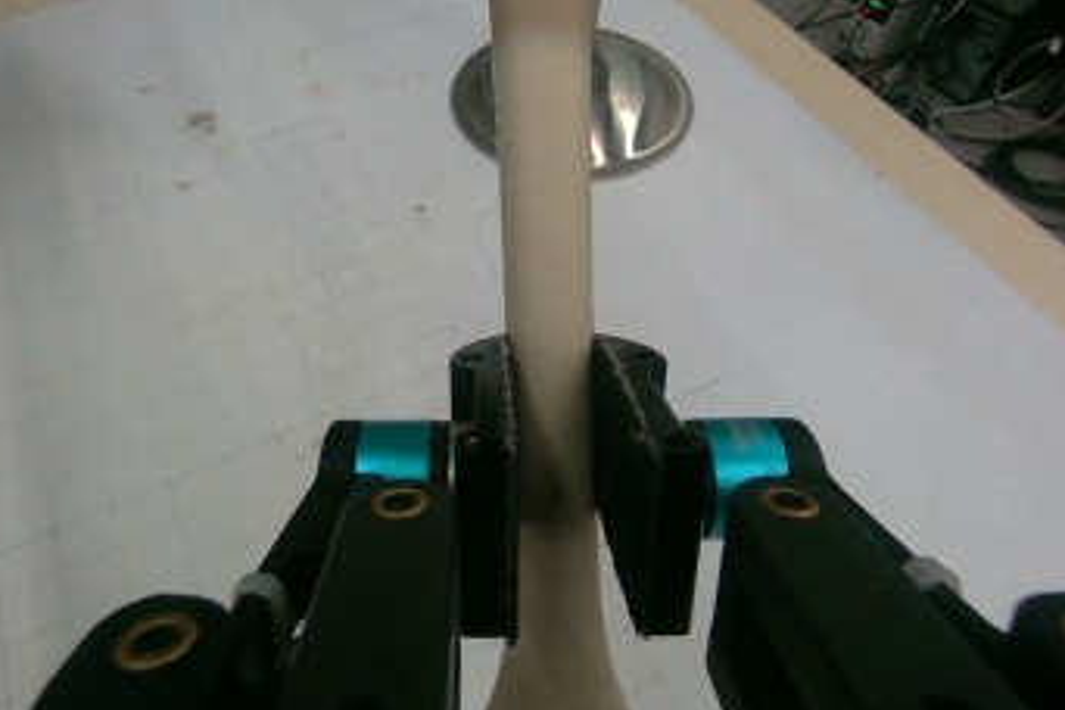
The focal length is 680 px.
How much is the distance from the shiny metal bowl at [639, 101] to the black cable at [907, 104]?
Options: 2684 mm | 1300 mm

1300 mm

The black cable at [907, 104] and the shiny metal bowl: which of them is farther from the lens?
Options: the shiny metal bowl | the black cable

the black cable

